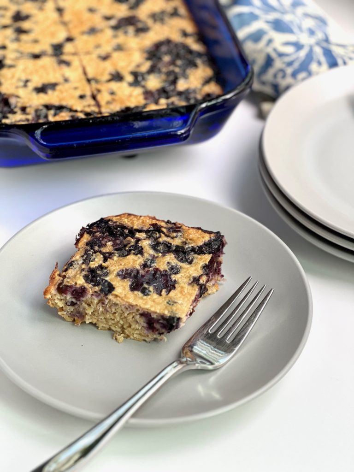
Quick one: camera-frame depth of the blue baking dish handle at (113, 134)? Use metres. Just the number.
0.654
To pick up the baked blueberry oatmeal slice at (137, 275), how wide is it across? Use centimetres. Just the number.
8.5
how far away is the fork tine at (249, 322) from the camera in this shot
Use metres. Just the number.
0.569
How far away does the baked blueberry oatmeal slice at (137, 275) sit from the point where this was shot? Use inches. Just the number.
22.5
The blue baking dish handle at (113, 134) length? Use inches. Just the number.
4.9
